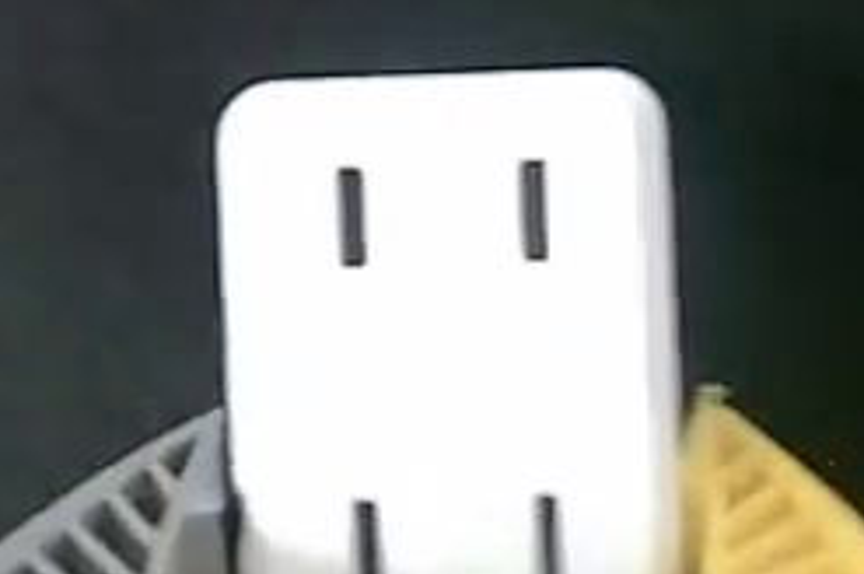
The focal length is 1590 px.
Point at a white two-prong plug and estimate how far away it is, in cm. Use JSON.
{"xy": [445, 250], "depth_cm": 10.7}
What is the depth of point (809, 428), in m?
0.136
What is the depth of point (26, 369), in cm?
14.9
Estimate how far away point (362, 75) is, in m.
0.142
